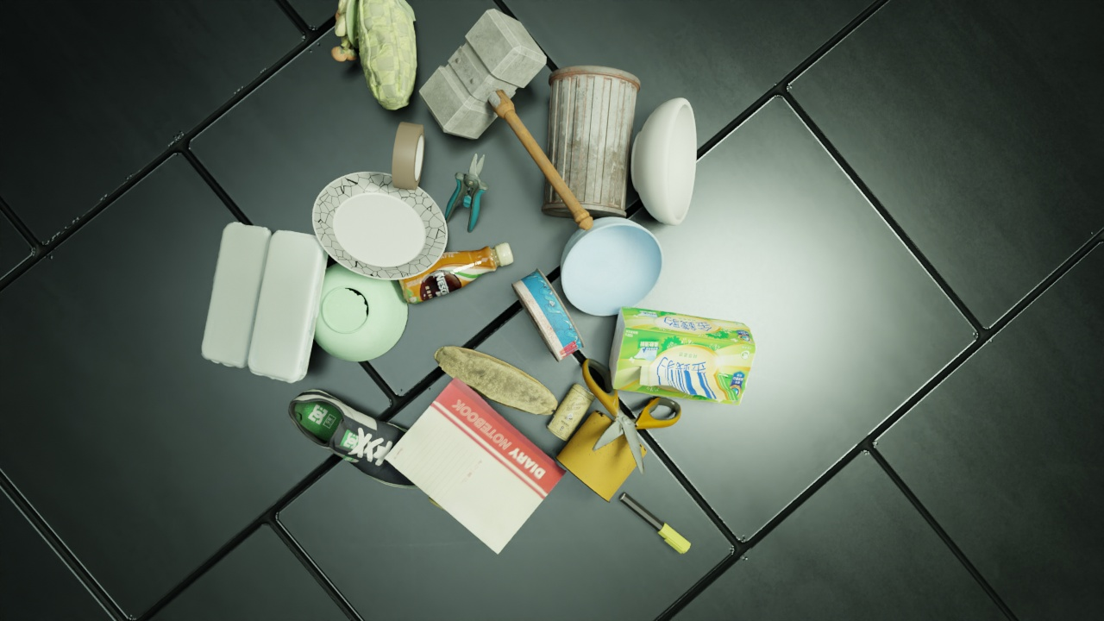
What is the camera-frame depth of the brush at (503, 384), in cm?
115.6
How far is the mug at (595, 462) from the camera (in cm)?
114.2
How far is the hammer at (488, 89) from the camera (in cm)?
107.4
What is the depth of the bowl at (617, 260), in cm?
114.2
